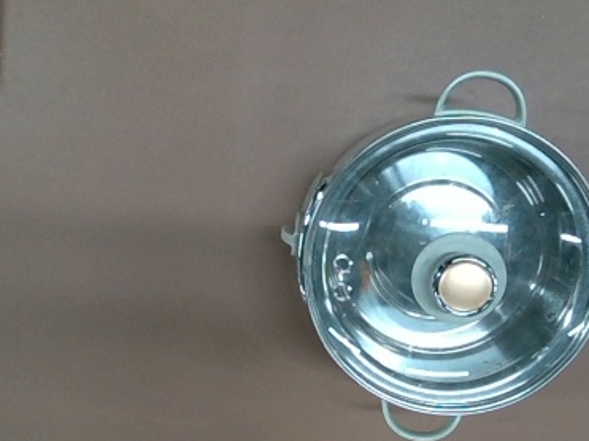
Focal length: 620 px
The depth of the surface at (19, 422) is 67.1 centimetres.
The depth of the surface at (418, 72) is 58.9 centimetres.
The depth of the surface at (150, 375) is 65.0 centimetres.
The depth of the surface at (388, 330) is 53.5 centimetres.
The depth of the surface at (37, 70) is 62.6 centimetres.
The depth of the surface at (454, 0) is 57.9 centimetres.
